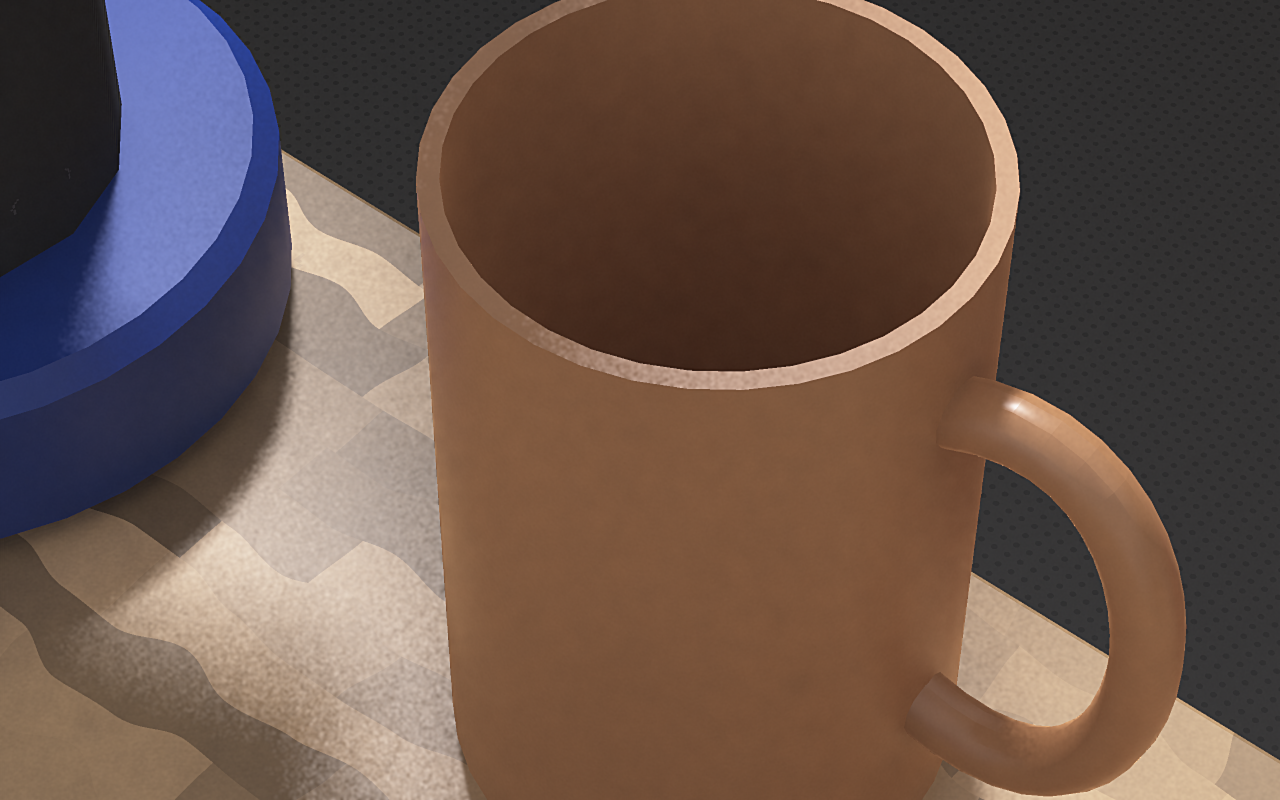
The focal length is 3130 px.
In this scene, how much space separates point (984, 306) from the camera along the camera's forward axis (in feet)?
1.297

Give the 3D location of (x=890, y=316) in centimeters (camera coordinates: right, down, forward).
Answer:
(3.7, -1.2, 46.0)

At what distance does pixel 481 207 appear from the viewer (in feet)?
1.420

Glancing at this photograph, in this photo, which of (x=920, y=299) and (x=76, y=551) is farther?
(x=76, y=551)

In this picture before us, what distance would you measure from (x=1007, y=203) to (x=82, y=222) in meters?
0.174

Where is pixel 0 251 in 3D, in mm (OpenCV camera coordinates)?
(-101, -24, 495)

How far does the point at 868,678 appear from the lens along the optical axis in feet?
1.417

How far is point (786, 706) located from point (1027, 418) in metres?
0.059

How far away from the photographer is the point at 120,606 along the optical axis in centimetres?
49.9

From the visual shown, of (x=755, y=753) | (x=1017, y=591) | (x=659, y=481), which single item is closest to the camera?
(x=659, y=481)

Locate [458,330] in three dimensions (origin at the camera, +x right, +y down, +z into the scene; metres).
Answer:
(-0.023, -0.009, 0.397)

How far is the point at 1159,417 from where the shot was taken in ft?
5.770

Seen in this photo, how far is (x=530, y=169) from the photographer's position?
0.440m

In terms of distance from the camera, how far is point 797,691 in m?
0.426

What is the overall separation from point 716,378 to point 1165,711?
0.083 meters

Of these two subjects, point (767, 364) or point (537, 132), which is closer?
point (537, 132)

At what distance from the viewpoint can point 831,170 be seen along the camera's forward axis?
0.448 meters

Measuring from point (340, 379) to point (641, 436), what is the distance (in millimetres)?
154

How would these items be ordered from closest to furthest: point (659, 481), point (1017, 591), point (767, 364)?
point (659, 481) → point (767, 364) → point (1017, 591)

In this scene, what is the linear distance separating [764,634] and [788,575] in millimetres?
12

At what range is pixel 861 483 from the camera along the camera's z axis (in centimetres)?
39.8

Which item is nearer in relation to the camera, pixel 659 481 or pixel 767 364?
pixel 659 481
